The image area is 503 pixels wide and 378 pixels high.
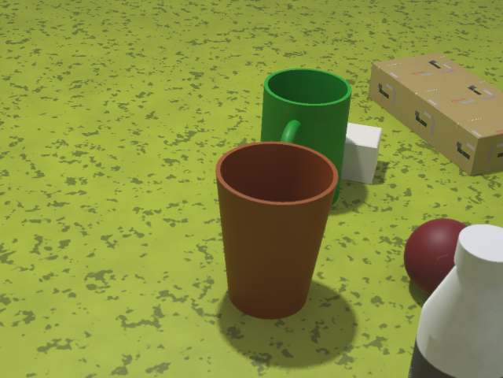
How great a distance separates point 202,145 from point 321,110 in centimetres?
17.2

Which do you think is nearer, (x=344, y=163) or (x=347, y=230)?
(x=347, y=230)

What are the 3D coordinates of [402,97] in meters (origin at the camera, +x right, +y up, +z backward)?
(0.151, 0.091, -0.827)

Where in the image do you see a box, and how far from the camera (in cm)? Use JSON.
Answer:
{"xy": [444, 108], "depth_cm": 78.0}

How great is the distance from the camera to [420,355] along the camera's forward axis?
0.415 m

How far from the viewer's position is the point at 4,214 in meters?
0.665

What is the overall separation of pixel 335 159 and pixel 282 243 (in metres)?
0.165

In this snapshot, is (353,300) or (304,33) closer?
(353,300)

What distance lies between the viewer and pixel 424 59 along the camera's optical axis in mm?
879

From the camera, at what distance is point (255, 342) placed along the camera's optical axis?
0.553m

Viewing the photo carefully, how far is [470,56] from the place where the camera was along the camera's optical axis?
99.7 cm

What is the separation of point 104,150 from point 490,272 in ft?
1.514

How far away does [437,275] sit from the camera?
1.876 ft

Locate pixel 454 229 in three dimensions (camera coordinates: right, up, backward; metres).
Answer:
(0.142, -0.028, -0.578)

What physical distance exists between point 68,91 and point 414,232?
42.9 centimetres

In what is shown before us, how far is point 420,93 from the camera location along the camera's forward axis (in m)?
0.806

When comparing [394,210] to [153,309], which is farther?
[394,210]

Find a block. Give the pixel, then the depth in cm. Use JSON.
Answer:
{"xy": [361, 153], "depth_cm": 71.9}

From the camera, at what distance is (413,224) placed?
2.237ft
